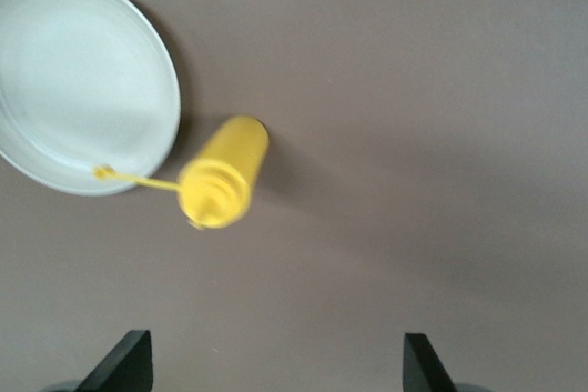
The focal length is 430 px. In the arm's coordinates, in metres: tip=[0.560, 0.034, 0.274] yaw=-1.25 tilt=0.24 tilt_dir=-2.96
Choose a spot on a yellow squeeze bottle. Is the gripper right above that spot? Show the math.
Yellow squeeze bottle: pixel (216, 181)
Going straight down, the gripper lands at: (305, 150)
Offset right in the picture: about -0.052 m
Offset up in the picture: about 0.021 m, ignoring height (the point only appears below the landing spot because of the viewpoint)
Picture right, in the arm's axes = (cos(yaw), sin(yaw)) = (cos(-1.25), sin(-1.25)) = (0.315, -0.949)
Picture up, in the arm's axes = (-sin(yaw), cos(yaw)) = (0.949, 0.315)
Move = offset right * picture right + offset up * picture up = -0.052 * (0.315, -0.949) + 0.021 * (0.949, 0.315) = (0.004, 0.056) m
Goal = tip + move = (0.560, 0.034) + (0.004, 0.056) = (0.564, 0.090) m
Length of the move = sqrt(0.004^2 + 0.056^2) = 0.056 m
Lined up (within 0.02 m)? 0.056 >= 0.02, so no
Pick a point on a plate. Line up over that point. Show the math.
Plate: pixel (67, 73)
Going straight down, the gripper lands at: (305, 150)
Offset right in the picture: about -0.220 m
Offset up in the picture: about 0.076 m
Picture right, in the arm's axes = (cos(yaw), sin(yaw)) = (cos(-1.25), sin(-1.25)) = (0.315, -0.949)
Picture up, in the arm's axes = (-sin(yaw), cos(yaw)) = (0.949, 0.315)
Move = offset right * picture right + offset up * picture up = -0.220 * (0.315, -0.949) + 0.076 * (0.949, 0.315) = (0.003, 0.233) m
Goal = tip + move = (0.560, 0.034) + (0.003, 0.233) = (0.563, 0.267) m
Length of the move = sqrt(0.003^2 + 0.233^2) = 0.233 m
Lined up before moving (within 0.02 m)? 0.233 >= 0.02, so no
